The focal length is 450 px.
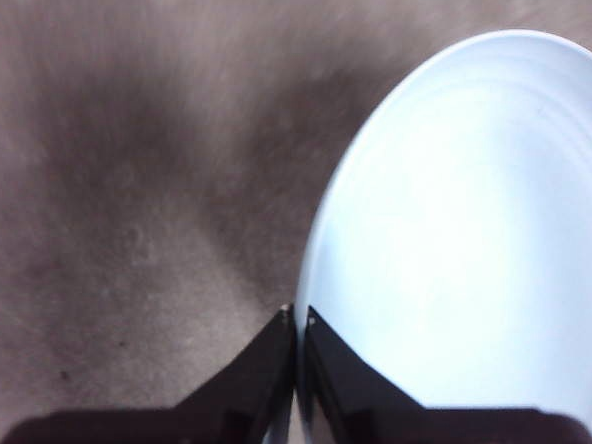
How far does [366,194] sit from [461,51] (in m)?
0.061

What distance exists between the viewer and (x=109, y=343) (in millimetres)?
227

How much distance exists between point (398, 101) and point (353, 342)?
3.39 inches

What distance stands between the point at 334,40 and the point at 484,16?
4.58 inches

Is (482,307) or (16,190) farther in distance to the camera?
(16,190)

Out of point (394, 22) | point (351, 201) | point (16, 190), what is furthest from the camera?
point (394, 22)

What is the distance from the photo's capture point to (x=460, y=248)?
0.584 ft

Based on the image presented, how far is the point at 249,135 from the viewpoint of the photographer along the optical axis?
25.9 centimetres

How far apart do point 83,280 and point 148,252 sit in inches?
1.33

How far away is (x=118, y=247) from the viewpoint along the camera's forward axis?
236 millimetres

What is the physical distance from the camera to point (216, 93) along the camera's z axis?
0.261 m

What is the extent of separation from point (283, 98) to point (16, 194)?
5.91 inches

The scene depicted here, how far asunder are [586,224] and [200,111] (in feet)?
0.660

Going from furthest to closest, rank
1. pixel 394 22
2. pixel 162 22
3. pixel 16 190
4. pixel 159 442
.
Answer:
pixel 394 22
pixel 162 22
pixel 16 190
pixel 159 442

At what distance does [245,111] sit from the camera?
262mm

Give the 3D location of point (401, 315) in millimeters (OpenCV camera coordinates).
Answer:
(39, 34, 166)

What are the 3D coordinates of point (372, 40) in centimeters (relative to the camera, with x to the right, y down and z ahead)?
(4.8, -11.5, 29.0)

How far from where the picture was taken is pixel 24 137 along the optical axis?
236 mm

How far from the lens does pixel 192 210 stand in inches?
9.69

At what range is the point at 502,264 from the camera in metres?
0.186

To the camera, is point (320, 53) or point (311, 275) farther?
point (320, 53)

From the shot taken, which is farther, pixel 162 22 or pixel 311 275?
pixel 162 22

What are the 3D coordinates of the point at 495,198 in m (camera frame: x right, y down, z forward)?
(0.081, -0.010, 0.185)
